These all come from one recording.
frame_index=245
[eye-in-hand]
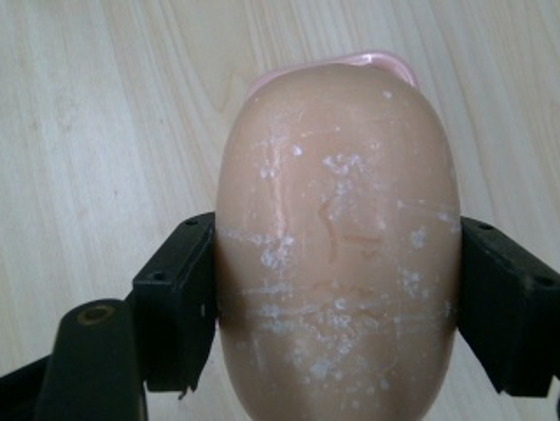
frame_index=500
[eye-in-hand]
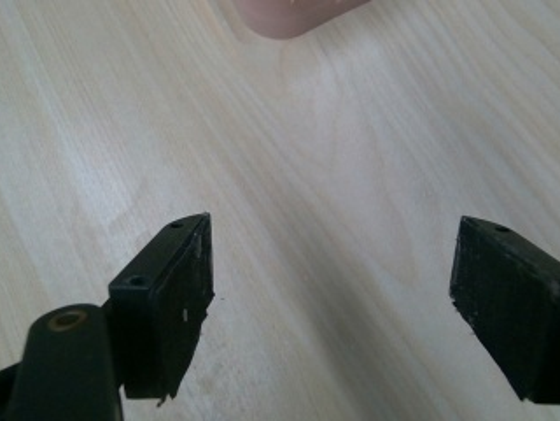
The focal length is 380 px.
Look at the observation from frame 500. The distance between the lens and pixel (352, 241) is 15.3 cm.
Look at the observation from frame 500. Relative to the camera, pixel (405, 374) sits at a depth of 14.4 cm.
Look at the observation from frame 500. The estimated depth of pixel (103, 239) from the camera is 16.2 cm.
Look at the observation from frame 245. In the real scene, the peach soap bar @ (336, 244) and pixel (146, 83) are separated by 18.3 cm, point to point.
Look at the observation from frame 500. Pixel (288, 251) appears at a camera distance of 15.5 cm.
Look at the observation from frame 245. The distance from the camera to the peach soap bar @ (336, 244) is 7.0 cm.
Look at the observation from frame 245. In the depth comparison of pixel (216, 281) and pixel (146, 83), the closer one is pixel (216, 281).
